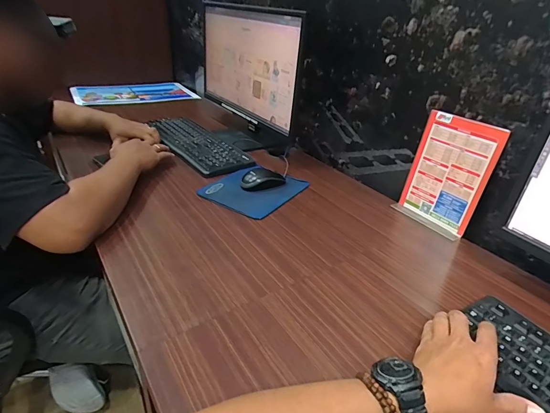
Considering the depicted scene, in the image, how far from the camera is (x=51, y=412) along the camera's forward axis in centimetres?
106.0

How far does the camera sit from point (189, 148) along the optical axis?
3.086 feet

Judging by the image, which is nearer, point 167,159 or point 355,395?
point 355,395

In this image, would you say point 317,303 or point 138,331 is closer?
point 138,331

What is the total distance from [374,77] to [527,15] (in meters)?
0.304

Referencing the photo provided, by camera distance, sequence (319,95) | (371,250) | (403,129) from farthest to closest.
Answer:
(319,95) → (403,129) → (371,250)

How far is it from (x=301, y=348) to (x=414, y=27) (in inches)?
25.20

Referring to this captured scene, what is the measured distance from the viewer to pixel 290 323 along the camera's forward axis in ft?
1.501

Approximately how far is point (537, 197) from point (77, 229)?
2.301 feet

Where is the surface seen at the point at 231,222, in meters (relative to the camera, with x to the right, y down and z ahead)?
(-0.084, 0.032, 0.666)

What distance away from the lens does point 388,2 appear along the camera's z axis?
2.359 ft

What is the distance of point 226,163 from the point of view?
2.872 ft

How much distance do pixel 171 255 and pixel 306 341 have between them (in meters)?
0.265

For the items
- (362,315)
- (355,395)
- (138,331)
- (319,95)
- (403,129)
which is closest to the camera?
(355,395)

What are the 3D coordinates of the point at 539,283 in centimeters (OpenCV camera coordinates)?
(44.0, 12.8, 57.3)

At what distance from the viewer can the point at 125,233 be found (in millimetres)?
615

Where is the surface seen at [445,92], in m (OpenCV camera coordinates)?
(0.328, -0.219, 0.664)

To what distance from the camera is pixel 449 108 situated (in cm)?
66.4

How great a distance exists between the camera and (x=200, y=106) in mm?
1610

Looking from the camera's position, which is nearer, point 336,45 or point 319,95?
point 336,45

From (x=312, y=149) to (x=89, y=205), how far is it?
642mm

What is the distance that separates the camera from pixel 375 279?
1.840 feet

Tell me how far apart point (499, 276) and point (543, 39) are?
14.78 inches
